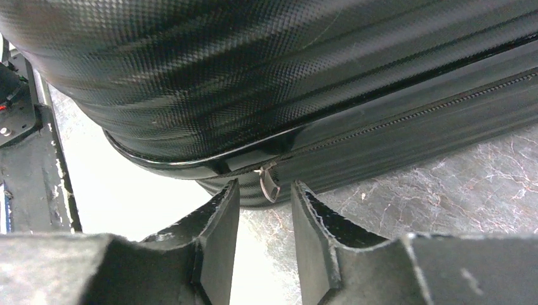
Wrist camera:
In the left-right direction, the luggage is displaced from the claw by 0.1 centimetres right.
